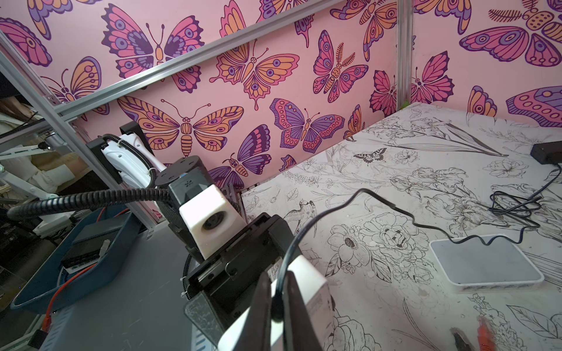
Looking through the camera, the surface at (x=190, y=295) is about 177 mm away.
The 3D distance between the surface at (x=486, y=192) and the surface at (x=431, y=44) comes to 481 mm.
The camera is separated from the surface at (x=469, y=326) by 253 mm.
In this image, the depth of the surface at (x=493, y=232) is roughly 323 mm.
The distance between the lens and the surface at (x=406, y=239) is 363 mm.
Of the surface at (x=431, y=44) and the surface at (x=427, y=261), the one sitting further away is the surface at (x=431, y=44).
